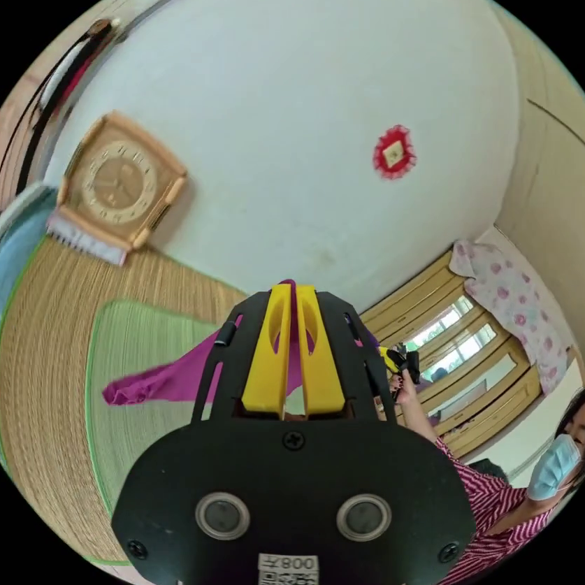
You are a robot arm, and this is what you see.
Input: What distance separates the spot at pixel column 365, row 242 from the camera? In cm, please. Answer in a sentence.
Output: The z-distance from the camera to the spot at pixel column 365, row 242 is 125.4 cm.
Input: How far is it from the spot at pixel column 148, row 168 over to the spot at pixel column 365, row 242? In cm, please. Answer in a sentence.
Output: The direct distance between the spot at pixel column 148, row 168 and the spot at pixel column 365, row 242 works out to 125.2 cm.
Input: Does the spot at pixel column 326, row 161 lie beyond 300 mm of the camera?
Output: Yes.
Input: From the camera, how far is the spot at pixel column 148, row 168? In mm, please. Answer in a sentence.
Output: The distance between the lens and the spot at pixel column 148, row 168 is 477 mm.
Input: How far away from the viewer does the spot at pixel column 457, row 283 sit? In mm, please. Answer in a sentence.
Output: From the viewpoint of this photo, the spot at pixel column 457, row 283 is 1618 mm away.
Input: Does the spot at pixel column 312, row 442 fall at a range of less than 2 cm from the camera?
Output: No.
